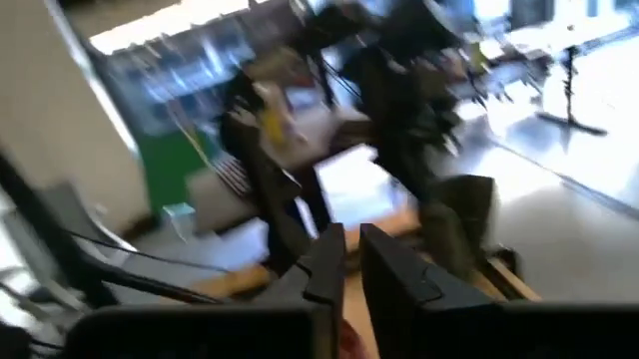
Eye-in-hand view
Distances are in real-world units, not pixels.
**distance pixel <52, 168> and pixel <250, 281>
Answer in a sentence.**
The actual distance between pixel <52, 168> and pixel <250, 281> is close to 3.17 m.

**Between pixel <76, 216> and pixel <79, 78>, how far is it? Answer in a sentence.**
The segment joining pixel <79, 78> and pixel <76, 216> has a length of 1.57 m.

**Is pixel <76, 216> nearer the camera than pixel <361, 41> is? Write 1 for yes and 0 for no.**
0

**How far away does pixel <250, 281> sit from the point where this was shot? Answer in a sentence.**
In this image, the depth of pixel <250, 281> is roughly 0.81 m.

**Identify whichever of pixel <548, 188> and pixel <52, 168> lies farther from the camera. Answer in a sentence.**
Between pixel <548, 188> and pixel <52, 168>, the more distant from the lens is pixel <52, 168>.

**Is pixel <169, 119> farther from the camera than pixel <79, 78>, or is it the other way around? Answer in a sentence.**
From the camera's viewpoint, the farther of pixel <169, 119> and pixel <79, 78> is pixel <169, 119>.

